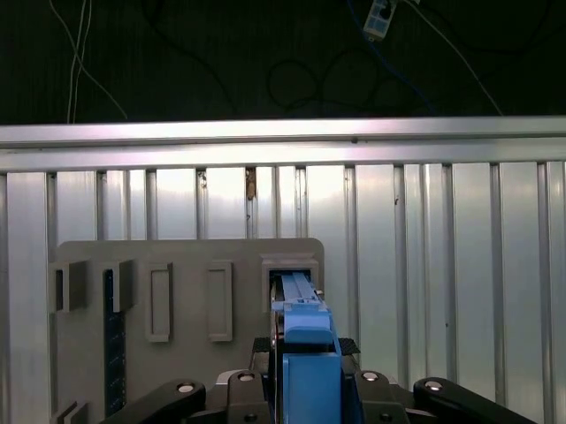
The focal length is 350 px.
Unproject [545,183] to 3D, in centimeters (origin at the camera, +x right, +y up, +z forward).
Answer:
(22.1, 2.7, 29.0)

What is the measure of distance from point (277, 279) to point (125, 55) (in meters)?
1.154

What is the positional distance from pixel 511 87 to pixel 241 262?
126.5 cm

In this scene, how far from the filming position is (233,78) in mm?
1116

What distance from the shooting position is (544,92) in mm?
1150

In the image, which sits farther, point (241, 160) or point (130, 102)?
point (130, 102)

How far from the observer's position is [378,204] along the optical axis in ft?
0.936

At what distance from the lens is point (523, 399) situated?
0.937 ft

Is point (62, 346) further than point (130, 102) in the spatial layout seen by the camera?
No

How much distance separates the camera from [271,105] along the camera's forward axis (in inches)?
44.12

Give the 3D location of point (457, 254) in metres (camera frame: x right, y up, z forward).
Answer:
(0.145, -0.032, 0.286)

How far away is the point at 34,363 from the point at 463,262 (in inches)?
14.02

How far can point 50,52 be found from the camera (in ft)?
3.661

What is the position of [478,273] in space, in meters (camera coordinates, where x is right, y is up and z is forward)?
(0.163, -0.047, 0.286)

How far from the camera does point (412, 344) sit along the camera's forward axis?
0.932ft

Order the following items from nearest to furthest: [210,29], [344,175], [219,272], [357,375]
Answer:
[357,375], [219,272], [344,175], [210,29]

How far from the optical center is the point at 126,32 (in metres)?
1.114

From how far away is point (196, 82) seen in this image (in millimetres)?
1115

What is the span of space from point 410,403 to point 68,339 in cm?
26.5

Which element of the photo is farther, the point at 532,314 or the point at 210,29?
the point at 210,29

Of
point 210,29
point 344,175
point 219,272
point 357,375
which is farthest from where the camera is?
point 210,29

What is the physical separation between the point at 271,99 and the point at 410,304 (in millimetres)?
956
